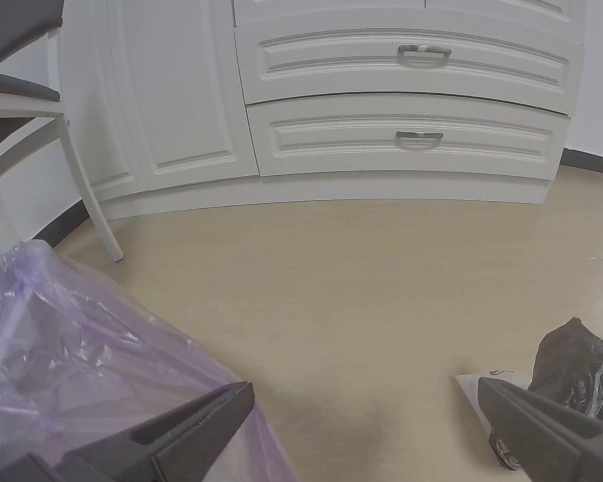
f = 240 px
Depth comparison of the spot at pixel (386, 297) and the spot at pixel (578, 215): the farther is the spot at pixel (578, 215).
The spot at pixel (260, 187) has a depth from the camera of 26.8 inches.
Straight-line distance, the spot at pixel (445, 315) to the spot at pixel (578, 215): 24.2 inches.
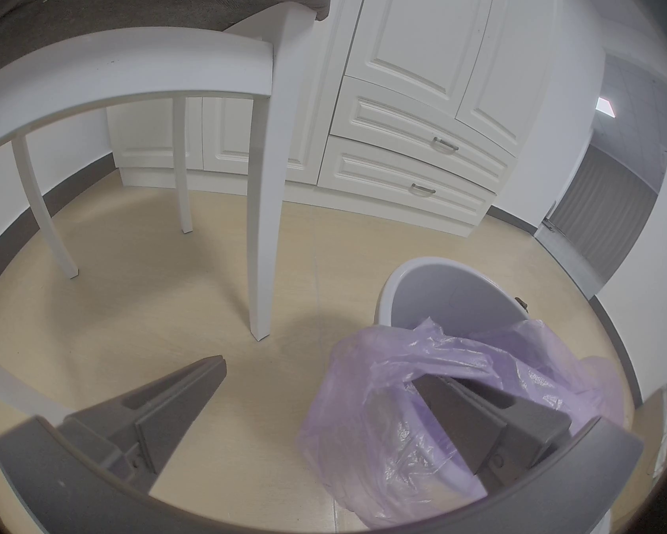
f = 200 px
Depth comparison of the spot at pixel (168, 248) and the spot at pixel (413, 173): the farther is the spot at pixel (413, 173).
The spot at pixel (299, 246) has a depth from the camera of 21.9 inches.
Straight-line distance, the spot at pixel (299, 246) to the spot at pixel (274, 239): 13.8 inches.
